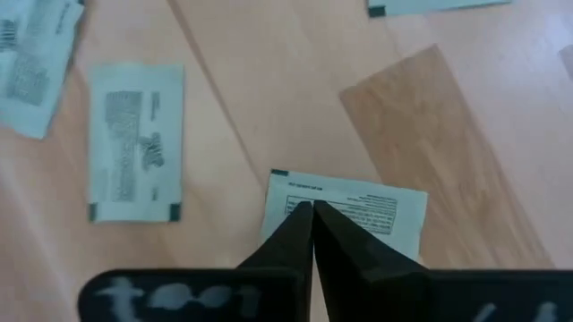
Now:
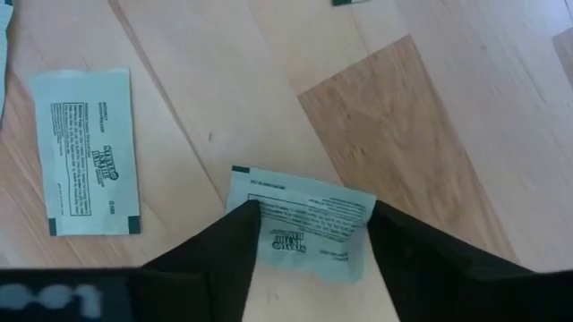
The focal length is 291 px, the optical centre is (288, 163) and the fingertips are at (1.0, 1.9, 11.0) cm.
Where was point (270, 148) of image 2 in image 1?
[312, 141]
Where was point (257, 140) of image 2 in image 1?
[300, 135]
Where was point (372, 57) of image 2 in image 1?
[403, 61]
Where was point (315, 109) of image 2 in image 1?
[354, 105]
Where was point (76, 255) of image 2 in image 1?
[113, 241]
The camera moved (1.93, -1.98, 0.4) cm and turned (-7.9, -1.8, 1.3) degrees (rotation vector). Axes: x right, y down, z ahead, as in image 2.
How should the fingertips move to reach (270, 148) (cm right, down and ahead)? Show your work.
Same point in image 1: (312, 141)
Lens distortion: small
Corrected for the turn = (312, 141) rotated by (7.9, 1.8, -1.3) degrees = (321, 99)
Parallax in x = 321 - 270 = 51 px
Pixels from centre = 321 - 288 = 33 px
Depth = (focal length * move right - pixels from centre * move ahead) / parallax = (291 * 1.93 - 33 * 0.4) / 51 = (561.63 - 13.2) / 51 = 548.43 / 51 = 10.8 cm
Right of the camera = (x - centre x) * depth / focal length = (270 - 288) * 10.8 / 291 = -0.7 cm
Down from the camera = (y - centre y) * depth / focal length = (148 - 163) * 10.8 / 291 = -0.6 cm
From the fingertips = (right, down, depth) - fingertips = (-0.7, -0.6, 10.8) - (1.0, 1.9, 11.0) = (-1.7, -2.5, -0.2) cm
If I closed now, would that point be between the fingertips? no
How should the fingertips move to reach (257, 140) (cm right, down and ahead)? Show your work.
Same point in image 1: (300, 135)
Lens distortion: small
Corrected for the turn = (300, 135) rotated by (7.9, 1.8, -1.3) degrees = (308, 93)
Parallax in x = 308 - 257 = 51 px
Pixels from centre = 308 - 288 = 20 px
Depth = (focal length * move right - pixels from centre * move ahead) / parallax = (291 * 1.93 - 20 * 0.4) / 51 = (561.63 - 8) / 51 = 553.63 / 51 = 10.9 cm
Right of the camera = (x - centre x) * depth / focal length = (257 - 288) * 10.9 / 291 = -1.2 cm
Down from the camera = (y - centre y) * depth / focal length = (140 - 163) * 10.9 / 291 = -0.9 cm
From the fingertips = (right, down, depth) - fingertips = (-1.2, -0.9, 10.9) - (1.0, 1.9, 11.0) = (-2.2, -2.8, -0.1) cm
If I closed now, would that point be between the fingertips? no
